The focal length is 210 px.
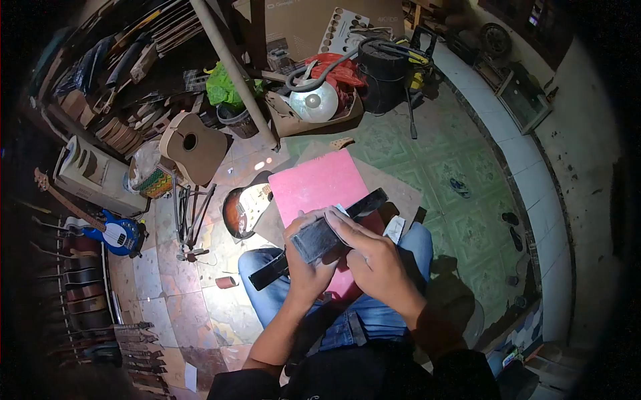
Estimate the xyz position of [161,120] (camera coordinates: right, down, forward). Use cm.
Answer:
(-106.6, -62.6, 104.4)

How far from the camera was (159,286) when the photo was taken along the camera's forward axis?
1.102 m

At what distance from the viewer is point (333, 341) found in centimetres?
43.3

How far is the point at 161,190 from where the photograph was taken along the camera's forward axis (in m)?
1.246

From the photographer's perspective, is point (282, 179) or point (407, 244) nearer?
point (407, 244)

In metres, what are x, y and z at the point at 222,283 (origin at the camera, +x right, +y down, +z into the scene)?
(-0.525, 0.437, 1.056)

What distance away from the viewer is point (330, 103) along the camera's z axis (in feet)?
3.596

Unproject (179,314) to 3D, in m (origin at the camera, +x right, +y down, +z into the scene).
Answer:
(-0.920, 0.723, 1.047)

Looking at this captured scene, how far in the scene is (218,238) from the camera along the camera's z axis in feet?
3.859

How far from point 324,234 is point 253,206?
96.0 cm

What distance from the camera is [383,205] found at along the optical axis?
72.2cm

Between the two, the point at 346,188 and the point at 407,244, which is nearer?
the point at 407,244

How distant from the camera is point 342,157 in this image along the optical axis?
30.86 inches

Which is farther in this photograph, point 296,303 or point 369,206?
point 369,206

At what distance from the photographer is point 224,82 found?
979 mm

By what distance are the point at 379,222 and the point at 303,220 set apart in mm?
487

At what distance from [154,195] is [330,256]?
62.70 inches

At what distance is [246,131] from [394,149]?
3.203 feet

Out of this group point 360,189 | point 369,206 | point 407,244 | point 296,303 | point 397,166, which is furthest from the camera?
point 397,166

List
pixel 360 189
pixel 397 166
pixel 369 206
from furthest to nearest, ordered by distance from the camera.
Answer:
pixel 397 166 > pixel 360 189 > pixel 369 206

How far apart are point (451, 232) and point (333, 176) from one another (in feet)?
2.765

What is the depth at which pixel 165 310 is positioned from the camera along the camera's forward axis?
105.2 cm

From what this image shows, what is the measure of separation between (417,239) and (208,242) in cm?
116.8
